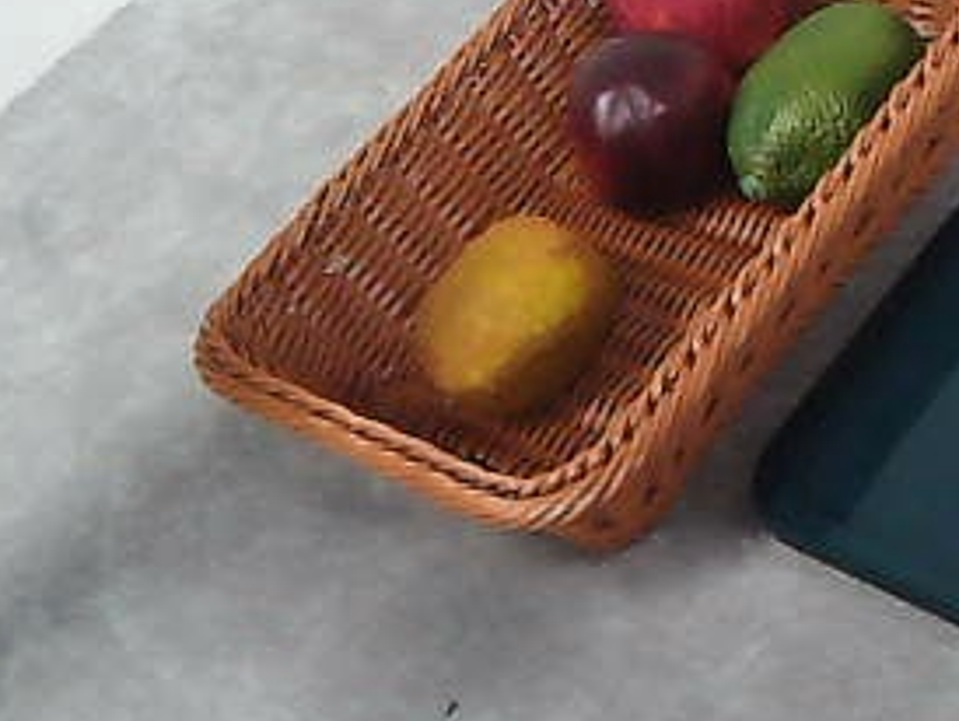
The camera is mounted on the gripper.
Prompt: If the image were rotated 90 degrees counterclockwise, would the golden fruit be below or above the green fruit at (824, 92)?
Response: below

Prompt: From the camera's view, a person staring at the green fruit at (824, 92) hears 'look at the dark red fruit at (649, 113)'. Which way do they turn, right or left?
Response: left

